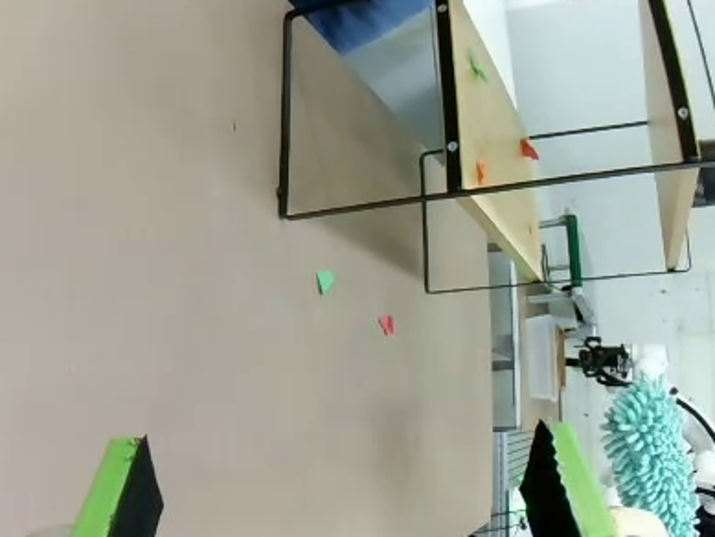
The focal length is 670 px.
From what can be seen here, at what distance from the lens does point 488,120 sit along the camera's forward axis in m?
0.602

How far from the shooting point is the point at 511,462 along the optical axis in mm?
2055

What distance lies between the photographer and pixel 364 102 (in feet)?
2.546

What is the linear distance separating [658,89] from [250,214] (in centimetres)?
35.0

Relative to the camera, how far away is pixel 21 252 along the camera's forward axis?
309 millimetres

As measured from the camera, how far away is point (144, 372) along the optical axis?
0.389 metres

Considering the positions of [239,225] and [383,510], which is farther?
[383,510]

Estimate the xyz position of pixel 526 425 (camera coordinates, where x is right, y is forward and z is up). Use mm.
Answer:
(570, 2139, -520)

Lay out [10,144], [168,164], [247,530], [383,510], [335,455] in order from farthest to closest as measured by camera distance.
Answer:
[383,510] → [335,455] → [247,530] → [168,164] → [10,144]

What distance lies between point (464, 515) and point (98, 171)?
868 mm

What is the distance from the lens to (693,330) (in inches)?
125.17

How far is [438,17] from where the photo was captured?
0.539 m

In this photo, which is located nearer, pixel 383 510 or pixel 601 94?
pixel 383 510

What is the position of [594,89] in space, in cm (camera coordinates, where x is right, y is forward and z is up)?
(104.6, 272.3, 77.4)

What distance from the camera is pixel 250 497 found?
484 millimetres

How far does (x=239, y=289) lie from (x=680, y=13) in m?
2.248

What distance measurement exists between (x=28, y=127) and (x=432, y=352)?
689 millimetres

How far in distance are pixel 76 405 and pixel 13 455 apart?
0.051m

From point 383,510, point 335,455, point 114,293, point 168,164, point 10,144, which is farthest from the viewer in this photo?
point 383,510

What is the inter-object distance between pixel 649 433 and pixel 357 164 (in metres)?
0.431

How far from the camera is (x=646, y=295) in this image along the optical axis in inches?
130.18

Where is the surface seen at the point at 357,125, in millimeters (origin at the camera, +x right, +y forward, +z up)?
(1, 744, 161)
